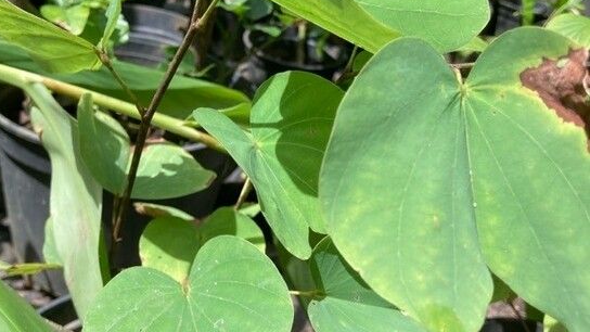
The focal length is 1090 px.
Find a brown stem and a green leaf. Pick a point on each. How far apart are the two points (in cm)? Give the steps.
Brown stem: at (164, 87), depth ≈ 62.0 cm
Green leaf: at (69, 199), depth ≈ 73.3 cm
Gap in the image plane ≈ 10.1 cm
Depth gap = 73.3 − 62.0 = 11.3 cm
Distance = √(gap in the image plane² + depth gap²) = √(10.1² + 11.3²) = 15.2 cm
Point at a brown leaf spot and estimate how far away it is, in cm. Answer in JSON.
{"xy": [564, 87], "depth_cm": 53.8}
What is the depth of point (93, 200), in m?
0.719
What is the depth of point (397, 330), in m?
0.604
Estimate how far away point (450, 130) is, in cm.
53.3
